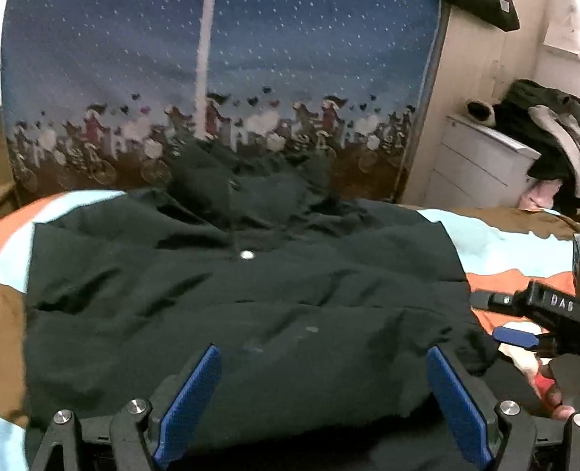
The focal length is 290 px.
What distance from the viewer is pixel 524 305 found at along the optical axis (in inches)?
6.01

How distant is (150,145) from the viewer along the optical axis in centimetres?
76.4

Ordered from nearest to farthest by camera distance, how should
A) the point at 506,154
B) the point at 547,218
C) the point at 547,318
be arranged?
the point at 547,318 → the point at 547,218 → the point at 506,154

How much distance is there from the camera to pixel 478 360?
0.745 ft

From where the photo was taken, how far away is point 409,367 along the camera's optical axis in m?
0.194

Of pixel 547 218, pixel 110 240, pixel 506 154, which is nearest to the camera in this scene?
pixel 110 240

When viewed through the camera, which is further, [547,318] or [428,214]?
[428,214]

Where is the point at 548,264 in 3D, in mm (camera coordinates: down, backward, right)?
(43, -419, 528)

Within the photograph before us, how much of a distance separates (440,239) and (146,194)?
0.392 m

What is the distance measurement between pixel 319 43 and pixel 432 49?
48.7cm

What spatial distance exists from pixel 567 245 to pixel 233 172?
81.1 cm

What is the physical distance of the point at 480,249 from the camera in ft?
1.405

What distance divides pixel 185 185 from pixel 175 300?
0.158 metres

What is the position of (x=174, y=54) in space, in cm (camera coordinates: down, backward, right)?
(-50.4, -64.2, -32.9)

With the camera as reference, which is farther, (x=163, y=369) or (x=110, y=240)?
(x=110, y=240)

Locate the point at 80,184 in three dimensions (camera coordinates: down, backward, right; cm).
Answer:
(-19.0, -77.3, -70.1)

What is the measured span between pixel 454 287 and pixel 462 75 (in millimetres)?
1094

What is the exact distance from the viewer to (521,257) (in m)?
0.424

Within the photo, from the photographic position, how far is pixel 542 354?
0.655ft

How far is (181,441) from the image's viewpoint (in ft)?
0.224

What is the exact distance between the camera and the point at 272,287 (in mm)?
270

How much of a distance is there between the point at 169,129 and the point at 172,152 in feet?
0.239
